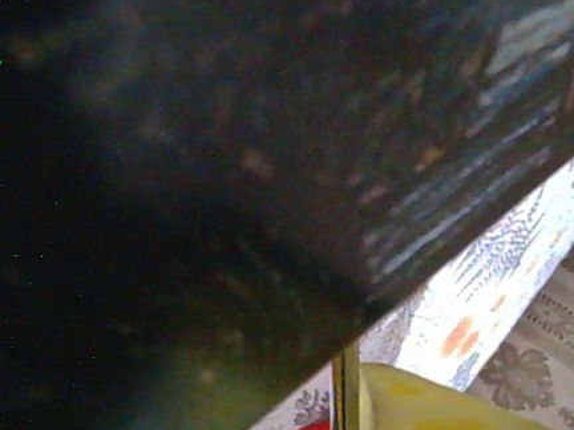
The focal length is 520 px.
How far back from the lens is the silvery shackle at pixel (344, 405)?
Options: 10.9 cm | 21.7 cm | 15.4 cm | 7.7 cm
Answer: 7.7 cm
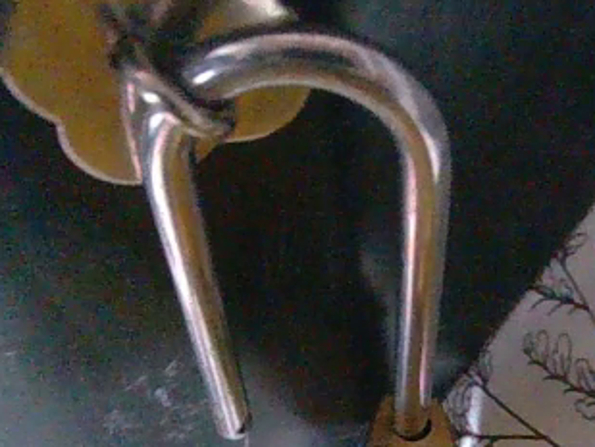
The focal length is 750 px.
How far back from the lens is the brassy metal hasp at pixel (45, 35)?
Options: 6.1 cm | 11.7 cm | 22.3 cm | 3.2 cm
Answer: 6.1 cm
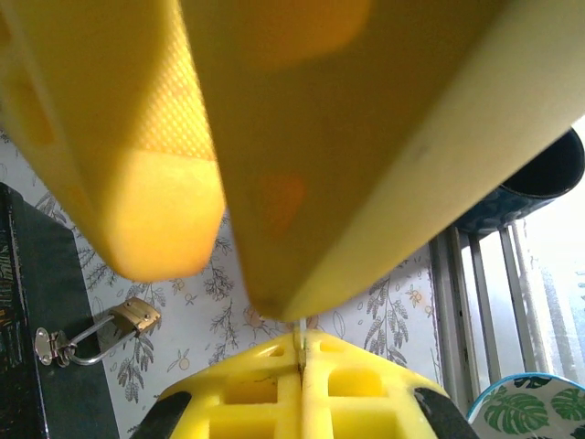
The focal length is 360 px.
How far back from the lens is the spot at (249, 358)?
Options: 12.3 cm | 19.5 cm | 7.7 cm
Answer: 7.7 cm
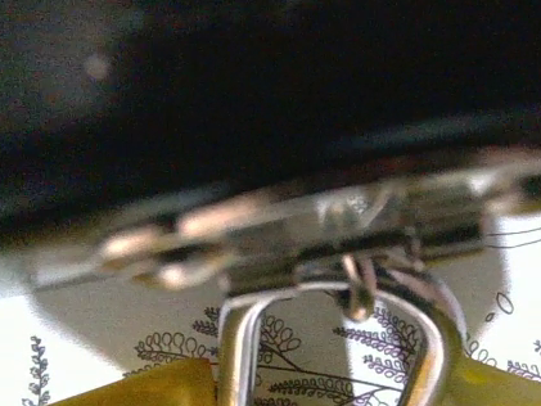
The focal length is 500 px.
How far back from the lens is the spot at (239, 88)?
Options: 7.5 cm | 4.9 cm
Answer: 7.5 cm
